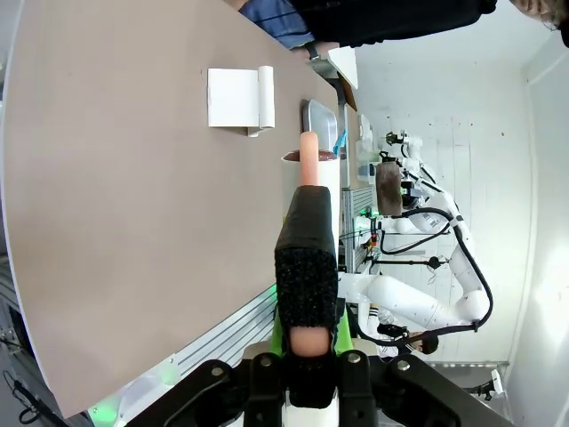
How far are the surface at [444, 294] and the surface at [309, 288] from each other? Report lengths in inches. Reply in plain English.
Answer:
In the real scene, the surface at [444, 294] and the surface at [309, 288] are separated by 161.9 inches, point to point.
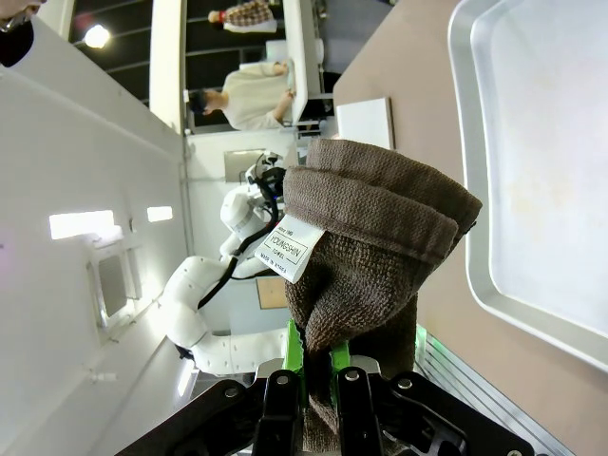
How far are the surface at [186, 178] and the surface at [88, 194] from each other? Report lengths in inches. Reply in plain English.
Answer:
In the real scene, the surface at [186, 178] and the surface at [88, 194] are separated by 124.8 inches, point to point.
